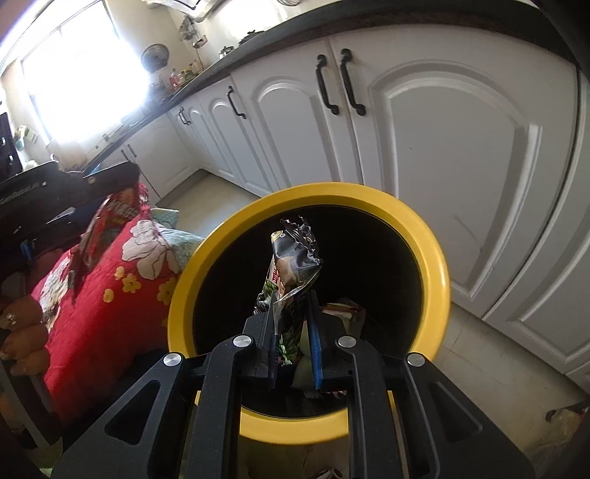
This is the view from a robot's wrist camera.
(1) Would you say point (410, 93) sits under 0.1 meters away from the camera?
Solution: no
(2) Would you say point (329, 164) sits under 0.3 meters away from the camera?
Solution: no
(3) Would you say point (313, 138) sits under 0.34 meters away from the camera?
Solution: no
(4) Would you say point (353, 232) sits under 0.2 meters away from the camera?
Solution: no
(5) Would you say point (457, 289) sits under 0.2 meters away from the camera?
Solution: no
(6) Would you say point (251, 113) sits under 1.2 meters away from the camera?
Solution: yes
